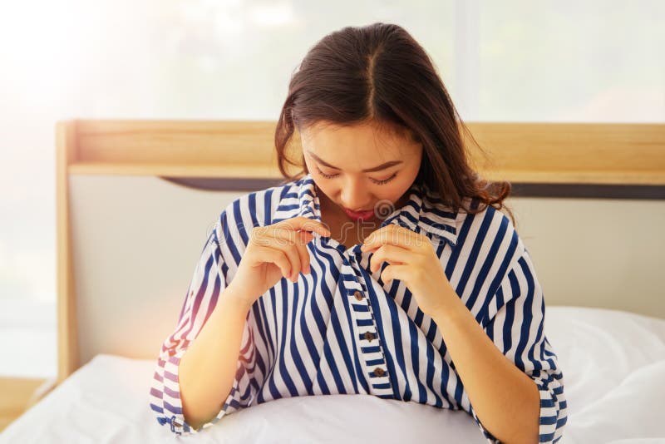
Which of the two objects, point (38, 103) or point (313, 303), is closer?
point (313, 303)

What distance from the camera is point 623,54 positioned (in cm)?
176

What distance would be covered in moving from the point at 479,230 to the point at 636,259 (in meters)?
0.92

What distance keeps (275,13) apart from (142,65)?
413 mm

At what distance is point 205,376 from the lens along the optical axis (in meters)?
0.97

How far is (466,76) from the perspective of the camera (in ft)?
6.02

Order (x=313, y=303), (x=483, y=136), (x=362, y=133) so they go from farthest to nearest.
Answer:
(x=483, y=136) > (x=313, y=303) > (x=362, y=133)

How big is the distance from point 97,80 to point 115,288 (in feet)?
1.97

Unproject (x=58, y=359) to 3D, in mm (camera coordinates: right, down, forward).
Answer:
(-776, 390, 1911)

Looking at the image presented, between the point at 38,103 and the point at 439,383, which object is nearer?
the point at 439,383

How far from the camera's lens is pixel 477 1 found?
5.86 ft

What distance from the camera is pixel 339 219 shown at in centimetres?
109

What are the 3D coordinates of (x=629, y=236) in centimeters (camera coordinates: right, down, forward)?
(76, 4, 173)

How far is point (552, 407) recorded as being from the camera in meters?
0.91

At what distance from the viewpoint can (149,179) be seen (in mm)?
1831

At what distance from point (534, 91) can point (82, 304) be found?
139 centimetres

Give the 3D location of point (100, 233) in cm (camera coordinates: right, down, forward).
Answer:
(-64, 3, 187)

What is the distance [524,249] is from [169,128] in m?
1.18

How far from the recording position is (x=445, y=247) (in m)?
1.01

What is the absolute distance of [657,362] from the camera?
1.34m

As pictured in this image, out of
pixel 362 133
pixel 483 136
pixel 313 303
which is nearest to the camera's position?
pixel 362 133

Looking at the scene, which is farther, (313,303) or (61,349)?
(61,349)

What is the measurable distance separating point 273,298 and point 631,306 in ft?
3.67
